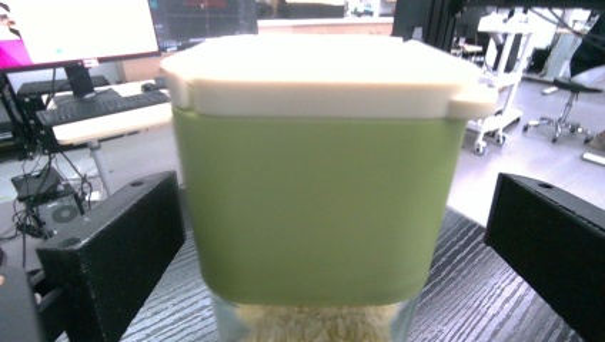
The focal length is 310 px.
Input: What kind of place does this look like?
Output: An office or lab
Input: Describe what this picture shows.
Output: A green container with a cream-white lid and pale grains visible in its clear lower part stands between two black gripper jaws, with a computer desk and a wheeled stool in the background.
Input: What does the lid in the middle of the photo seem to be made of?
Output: It seems to be made of plastic.
Input: For this image, determine the depth of the cream-white lid located at [321, 74]. Answer in centimeters. Reply in plain English.
Output: Measured from the camera, the cream-white lid located at [321, 74] is 5.0 cm away.
Input: Depth reading at the green container located at [314, 207] (centimeters)? Reply in plain English.
Output: The green container located at [314, 207] is at a depth of 6.0 cm.
